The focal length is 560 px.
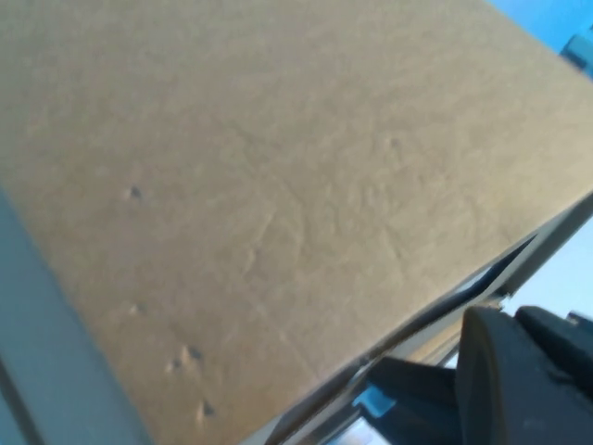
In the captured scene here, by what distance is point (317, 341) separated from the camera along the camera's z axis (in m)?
0.145

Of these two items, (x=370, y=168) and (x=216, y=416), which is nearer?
(x=216, y=416)

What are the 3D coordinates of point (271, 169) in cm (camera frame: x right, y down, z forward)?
(-0.9, -1.9, 17.9)

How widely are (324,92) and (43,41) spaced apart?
0.322ft

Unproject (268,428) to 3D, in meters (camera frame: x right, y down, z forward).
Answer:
(-0.007, 0.048, 0.135)

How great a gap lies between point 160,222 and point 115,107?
0.158 feet

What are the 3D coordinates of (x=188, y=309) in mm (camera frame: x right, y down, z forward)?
(-28, 20, 141)

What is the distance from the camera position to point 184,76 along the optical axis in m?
0.197

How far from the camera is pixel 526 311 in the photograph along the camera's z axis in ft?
0.370

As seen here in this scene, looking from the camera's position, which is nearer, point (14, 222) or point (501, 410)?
point (501, 410)

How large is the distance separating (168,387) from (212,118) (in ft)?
0.305

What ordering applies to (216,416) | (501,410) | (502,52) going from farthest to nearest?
1. (502,52)
2. (216,416)
3. (501,410)

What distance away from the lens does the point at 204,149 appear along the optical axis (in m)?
0.177

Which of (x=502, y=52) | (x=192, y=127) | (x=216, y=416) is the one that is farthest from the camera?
(x=502, y=52)

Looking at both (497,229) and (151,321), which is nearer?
(151,321)

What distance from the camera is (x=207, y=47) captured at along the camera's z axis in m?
0.210

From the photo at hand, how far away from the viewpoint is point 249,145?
0.602 feet

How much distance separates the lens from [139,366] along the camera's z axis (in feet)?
0.427

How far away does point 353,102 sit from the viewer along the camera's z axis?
212 mm

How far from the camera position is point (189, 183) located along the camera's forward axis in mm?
167

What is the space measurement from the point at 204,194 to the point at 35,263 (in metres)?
0.048

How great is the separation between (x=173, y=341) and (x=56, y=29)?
0.410ft

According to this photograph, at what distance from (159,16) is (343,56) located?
7.3cm
